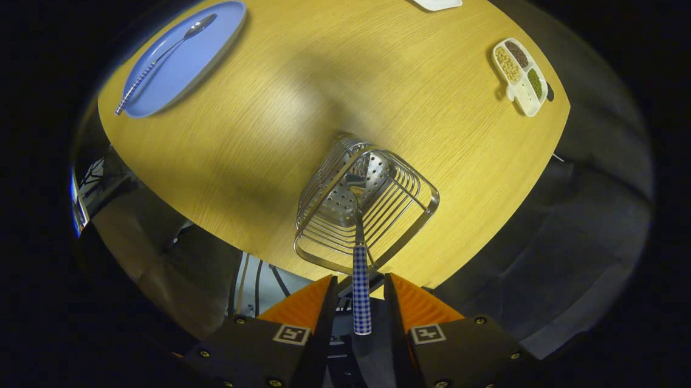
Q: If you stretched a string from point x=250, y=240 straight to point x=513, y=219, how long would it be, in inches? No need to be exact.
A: approx 18 in
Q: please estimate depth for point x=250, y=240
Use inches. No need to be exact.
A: Around 9 in.
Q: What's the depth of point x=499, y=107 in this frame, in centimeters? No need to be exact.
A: Roughly 20 cm.
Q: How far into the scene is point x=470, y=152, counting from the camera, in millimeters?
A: The camera is 228 mm from point x=470, y=152.
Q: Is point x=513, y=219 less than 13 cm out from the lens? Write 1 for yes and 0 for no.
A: 0
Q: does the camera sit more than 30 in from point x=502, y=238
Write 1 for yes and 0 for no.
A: 0
